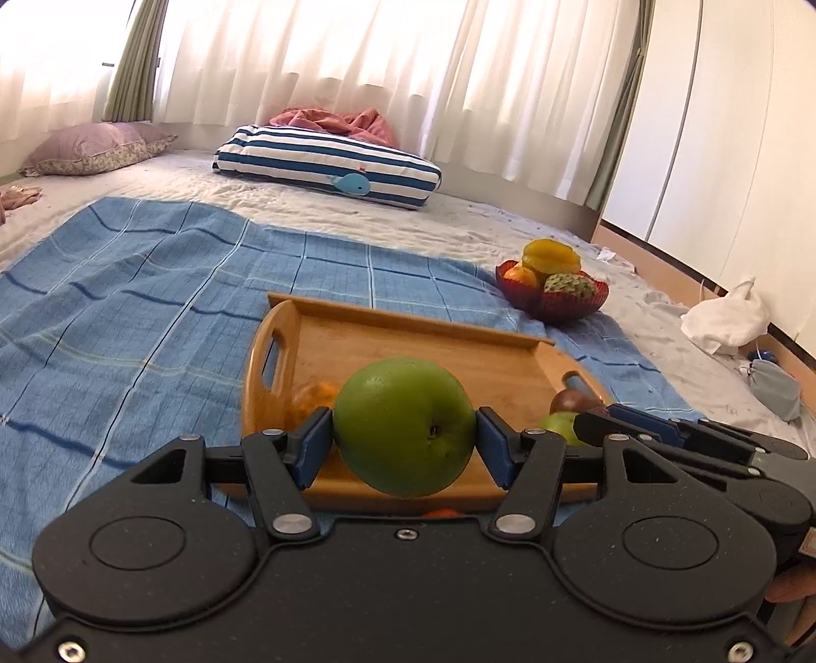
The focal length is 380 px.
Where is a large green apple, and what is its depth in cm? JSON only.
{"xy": [403, 426], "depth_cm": 12.5}
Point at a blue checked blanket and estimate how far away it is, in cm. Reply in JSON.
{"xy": [128, 306], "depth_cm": 32.7}
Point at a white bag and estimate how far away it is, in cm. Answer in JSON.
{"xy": [727, 319], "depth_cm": 75.9}
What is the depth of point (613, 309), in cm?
79.2
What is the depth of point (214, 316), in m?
0.369
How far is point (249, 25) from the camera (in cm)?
115.3
